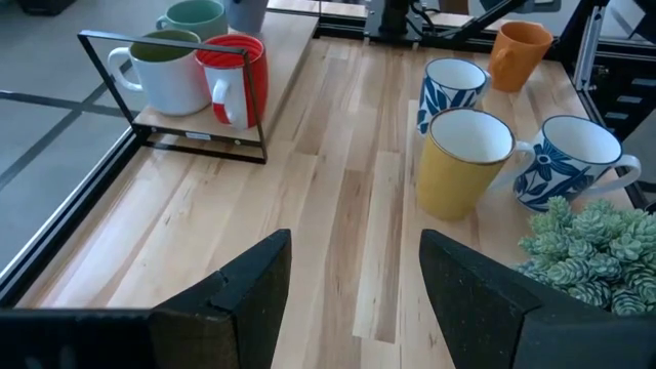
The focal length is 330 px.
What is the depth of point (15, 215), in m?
1.417
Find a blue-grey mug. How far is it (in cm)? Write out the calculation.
Position in the image: (568, 169)
Endpoints: (559, 116), (583, 196)
Size in the image = √((583 − 559)² + (196 − 116)²) = 84 px
Real size ≈ 10.3 cm
Distance = focal length × real size ÷ size in the image = 330 × 10.3 ÷ 84 = 40.5 cm
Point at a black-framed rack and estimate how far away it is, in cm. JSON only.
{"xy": [145, 129], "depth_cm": 49.5}
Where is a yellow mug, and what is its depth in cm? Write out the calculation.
Position in the image: (469, 144)
Endpoints: (417, 190), (505, 124)
Size in the image = √((505 − 417)² + (190 − 124)²) = 110 px
Real size ≈ 12.8 cm
Distance = focal length × real size ÷ size in the image = 330 × 12.8 ÷ 110 = 38.4 cm
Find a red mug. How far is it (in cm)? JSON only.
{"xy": [227, 77], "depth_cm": 38.8}
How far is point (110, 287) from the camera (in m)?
0.368
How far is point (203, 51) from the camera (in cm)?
40.3
